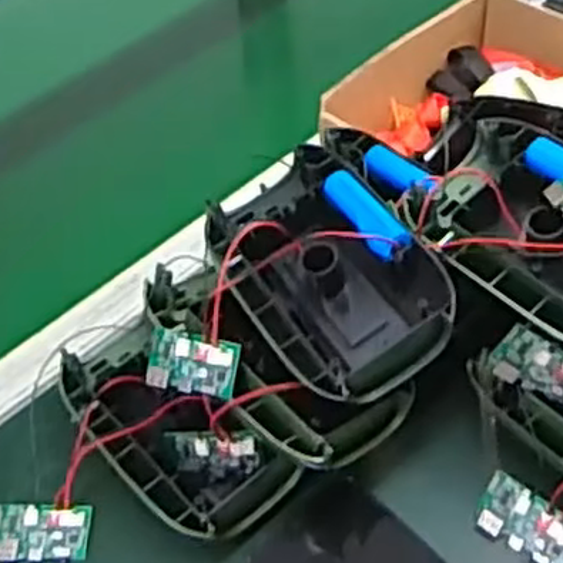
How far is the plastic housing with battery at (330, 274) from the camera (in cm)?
53.3
